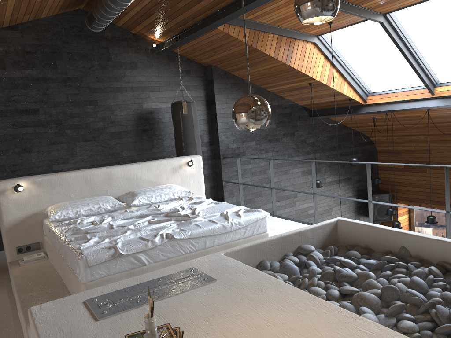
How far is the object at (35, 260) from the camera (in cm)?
430.9
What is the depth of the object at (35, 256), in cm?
431.2
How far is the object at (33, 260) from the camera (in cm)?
430.4
